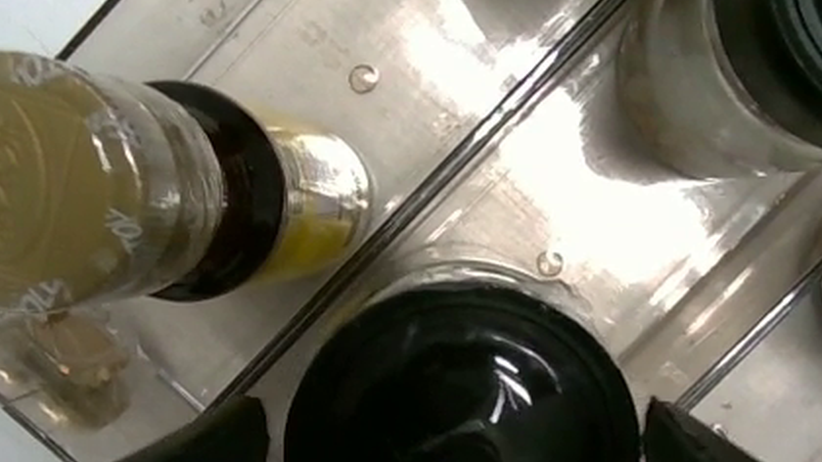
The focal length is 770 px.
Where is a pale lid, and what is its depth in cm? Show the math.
Pixel: (18, 192)
Endpoints: (0, 53), (39, 310)
Apparent size = √((39 − 0)² + (310 − 53)²) = 260 px
True size ≈ 2.7 cm
Distance from the camera = focal length × true size / apparent size = 770 × 2.7 / 260 = 8.0 cm
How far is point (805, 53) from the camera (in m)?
0.125
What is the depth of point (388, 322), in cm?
12.5
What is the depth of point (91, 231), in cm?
8.0
